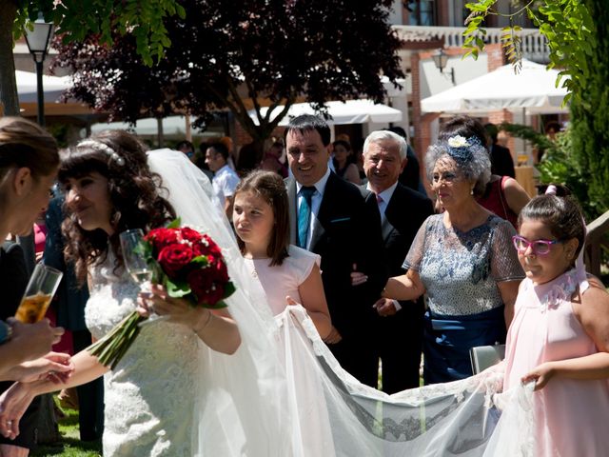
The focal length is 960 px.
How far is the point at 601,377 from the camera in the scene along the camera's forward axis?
3895 mm

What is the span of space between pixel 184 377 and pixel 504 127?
10119 mm

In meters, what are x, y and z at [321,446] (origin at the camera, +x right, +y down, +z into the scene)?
(0.08, 1.03, 4.52)

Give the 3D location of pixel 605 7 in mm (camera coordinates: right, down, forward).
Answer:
(3207, -2356, 10180)

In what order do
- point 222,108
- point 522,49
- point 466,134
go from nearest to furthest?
1. point 466,134
2. point 222,108
3. point 522,49

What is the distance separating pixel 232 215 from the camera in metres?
5.24

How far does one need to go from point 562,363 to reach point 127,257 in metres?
1.84

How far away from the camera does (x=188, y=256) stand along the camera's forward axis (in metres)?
3.12

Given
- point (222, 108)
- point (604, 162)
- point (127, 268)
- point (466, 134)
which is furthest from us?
point (222, 108)

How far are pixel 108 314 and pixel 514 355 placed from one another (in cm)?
176

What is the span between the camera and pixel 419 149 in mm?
31391

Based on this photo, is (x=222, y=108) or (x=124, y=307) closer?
(x=124, y=307)

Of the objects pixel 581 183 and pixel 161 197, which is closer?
pixel 161 197

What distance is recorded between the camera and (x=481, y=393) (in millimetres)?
4449

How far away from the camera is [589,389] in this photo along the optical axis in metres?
3.97

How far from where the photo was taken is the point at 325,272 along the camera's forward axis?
5.68 metres

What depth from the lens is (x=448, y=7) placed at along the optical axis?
33938 millimetres

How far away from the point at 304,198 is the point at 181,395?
2.38 metres

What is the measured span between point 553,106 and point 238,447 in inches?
539

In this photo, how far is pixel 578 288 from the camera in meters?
4.02

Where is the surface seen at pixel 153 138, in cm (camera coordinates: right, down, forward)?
(-385, -229, 2439)

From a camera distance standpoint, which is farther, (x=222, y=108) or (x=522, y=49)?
(x=522, y=49)

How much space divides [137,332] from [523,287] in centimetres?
186
